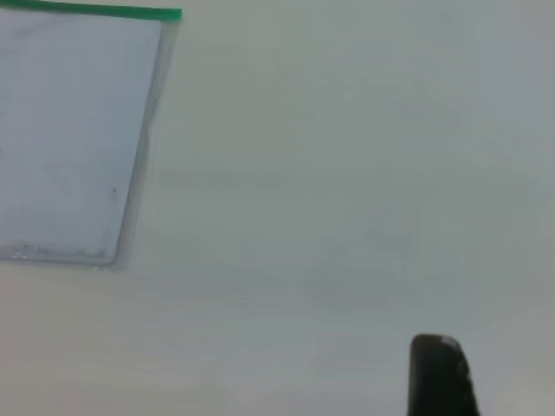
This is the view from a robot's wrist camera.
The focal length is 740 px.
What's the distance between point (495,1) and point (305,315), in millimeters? 341 mm
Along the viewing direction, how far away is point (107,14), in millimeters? 622 mm
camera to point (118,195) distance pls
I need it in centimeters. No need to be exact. 54 cm
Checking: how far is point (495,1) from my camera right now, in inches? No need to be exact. 25 in
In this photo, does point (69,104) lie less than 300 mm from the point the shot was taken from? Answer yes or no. no
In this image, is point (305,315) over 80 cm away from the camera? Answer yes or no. no
